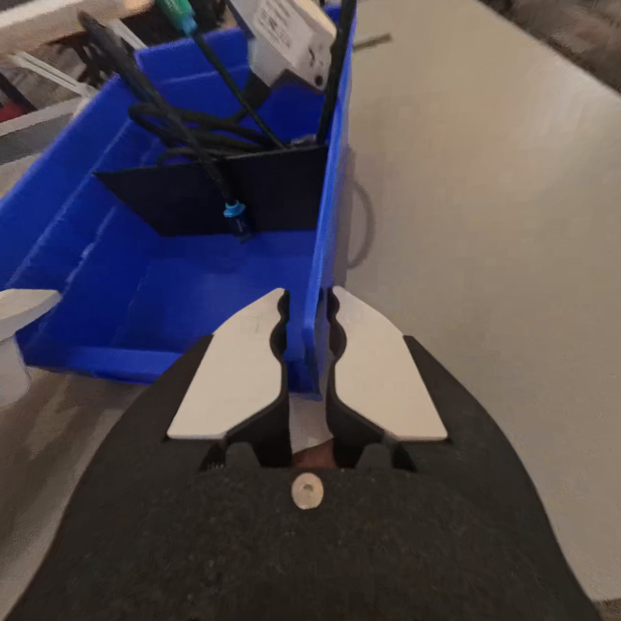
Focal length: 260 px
Q1. Looking at this photo, would you say pixel column 215, row 495 is nearer to the camera than pixel column 473, row 301?
A1. yes

Q2. I'd like to know which is nearer the camera: pixel column 50, row 53 or pixel column 620, row 10.
A2. Pixel column 620, row 10, it seems.

Q3. Pixel column 81, row 512 vs pixel column 399, row 311, which is nearer the lens?
A3. That would be pixel column 81, row 512.

Q4. What's the camera depth reading for pixel column 560, row 512 in centimeters?
A4. Around 13 centimetres.

Q5. What is the Euclidean distance between pixel column 50, row 53 and pixel column 399, row 311 in centimeters?
A5. The distance is about 548 centimetres.

